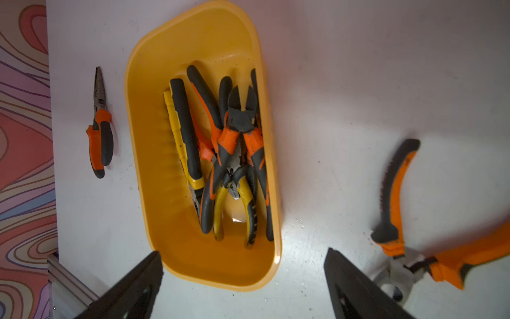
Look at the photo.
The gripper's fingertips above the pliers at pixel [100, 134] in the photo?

no

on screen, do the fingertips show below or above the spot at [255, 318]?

above

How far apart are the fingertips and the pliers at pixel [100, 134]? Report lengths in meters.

0.372

